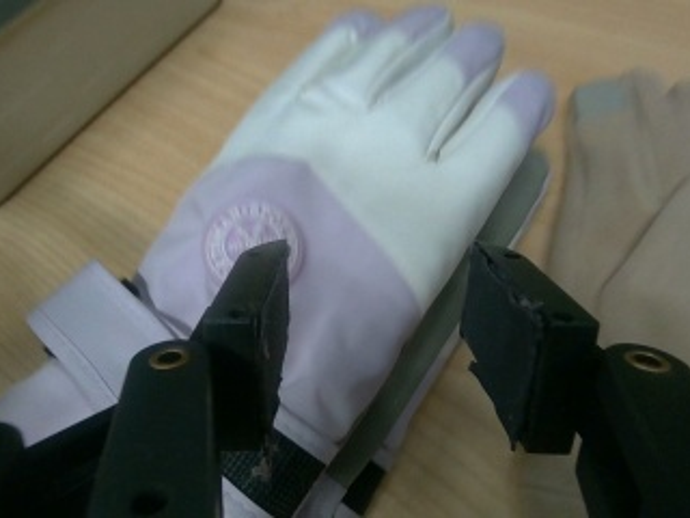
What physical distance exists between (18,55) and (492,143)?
256mm

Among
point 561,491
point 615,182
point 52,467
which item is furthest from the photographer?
point 615,182

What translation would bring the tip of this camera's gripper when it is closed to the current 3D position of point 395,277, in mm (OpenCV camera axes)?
(7, -2, 4)

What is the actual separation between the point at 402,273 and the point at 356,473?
7.4 centimetres

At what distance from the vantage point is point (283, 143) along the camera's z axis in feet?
0.484

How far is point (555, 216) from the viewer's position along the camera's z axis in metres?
0.205

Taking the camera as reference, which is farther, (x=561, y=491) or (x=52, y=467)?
(x=561, y=491)

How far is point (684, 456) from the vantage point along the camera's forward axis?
51mm

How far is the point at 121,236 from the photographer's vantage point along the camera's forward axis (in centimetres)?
24.5

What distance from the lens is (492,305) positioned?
0.086 m

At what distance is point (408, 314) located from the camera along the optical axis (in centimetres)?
11.2

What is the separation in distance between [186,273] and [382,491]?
0.329 feet

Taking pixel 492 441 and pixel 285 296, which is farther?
pixel 492 441

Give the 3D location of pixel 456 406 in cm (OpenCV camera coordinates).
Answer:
(4.0, 5.4, 17.2)

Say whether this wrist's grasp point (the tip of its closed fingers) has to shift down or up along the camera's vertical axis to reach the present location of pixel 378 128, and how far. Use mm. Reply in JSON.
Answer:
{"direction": "up", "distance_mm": 47}

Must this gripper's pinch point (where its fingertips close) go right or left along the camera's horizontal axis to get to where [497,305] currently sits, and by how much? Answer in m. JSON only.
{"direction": "right", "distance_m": 0.021}

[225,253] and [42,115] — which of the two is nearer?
[225,253]

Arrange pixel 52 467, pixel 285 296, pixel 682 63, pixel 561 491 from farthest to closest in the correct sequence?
1. pixel 682 63
2. pixel 561 491
3. pixel 285 296
4. pixel 52 467

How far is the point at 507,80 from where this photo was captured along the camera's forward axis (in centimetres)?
16.3

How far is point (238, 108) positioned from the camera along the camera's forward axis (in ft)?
0.921

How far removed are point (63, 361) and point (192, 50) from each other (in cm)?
26.9

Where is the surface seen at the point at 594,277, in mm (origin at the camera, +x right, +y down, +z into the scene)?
(95, 7, 181)

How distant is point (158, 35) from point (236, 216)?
0.252 meters

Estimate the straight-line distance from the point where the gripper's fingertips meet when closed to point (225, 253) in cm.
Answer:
3.9

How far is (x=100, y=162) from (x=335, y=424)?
25.1cm

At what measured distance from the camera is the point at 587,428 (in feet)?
0.231

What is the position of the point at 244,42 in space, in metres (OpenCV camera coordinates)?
(-0.068, -0.147, 0.315)
